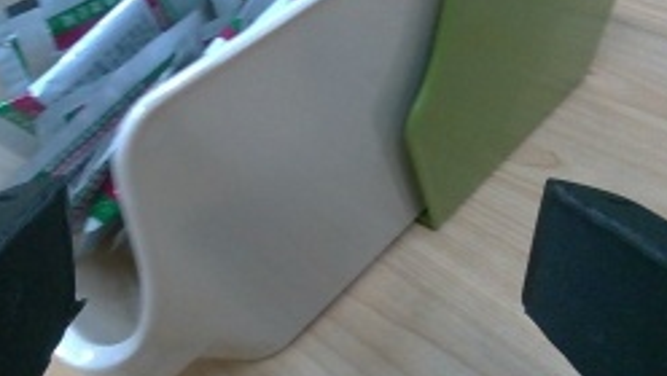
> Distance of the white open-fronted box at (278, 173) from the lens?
~12.3 cm.
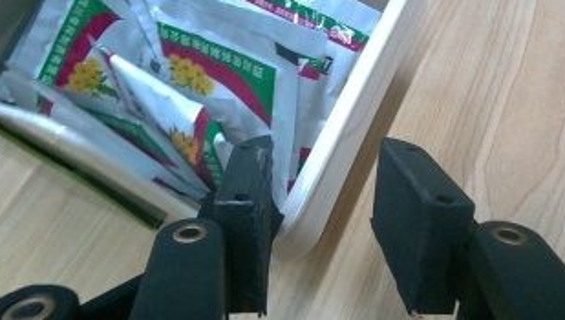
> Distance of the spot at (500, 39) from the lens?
~18.1 cm.
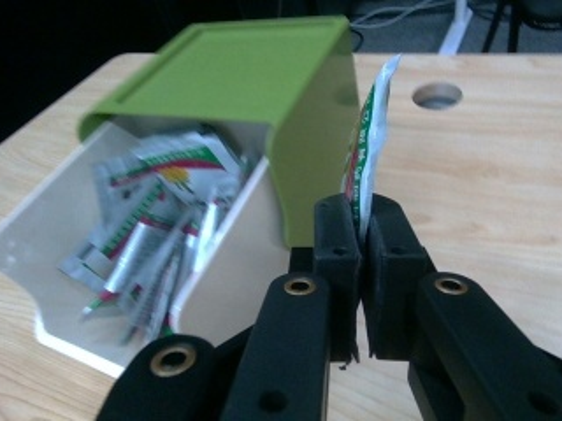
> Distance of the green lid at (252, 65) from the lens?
~24.9 cm.
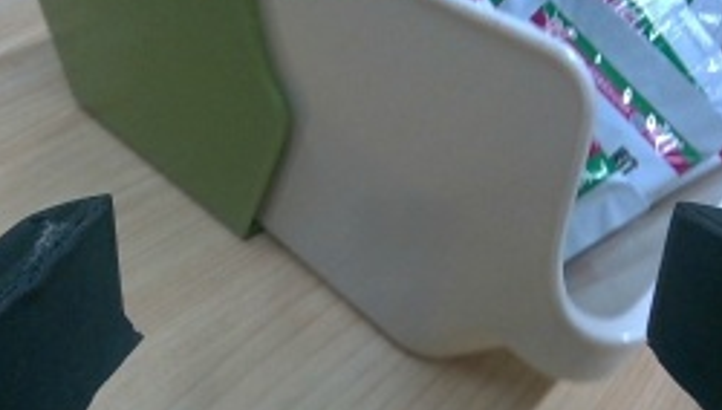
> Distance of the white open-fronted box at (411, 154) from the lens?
~13.4 cm.
